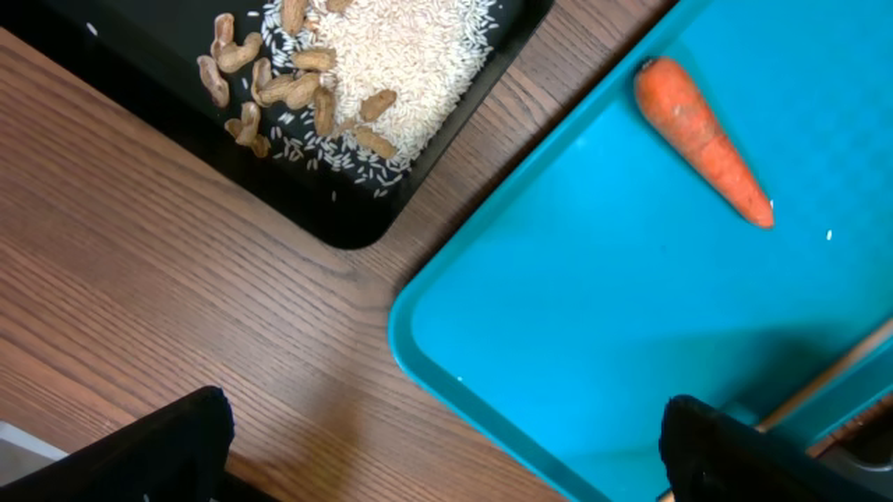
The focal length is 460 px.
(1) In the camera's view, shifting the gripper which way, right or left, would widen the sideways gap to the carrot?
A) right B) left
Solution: B
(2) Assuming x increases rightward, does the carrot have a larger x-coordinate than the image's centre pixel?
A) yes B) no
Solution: A
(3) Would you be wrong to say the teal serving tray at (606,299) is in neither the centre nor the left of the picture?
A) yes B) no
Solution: B
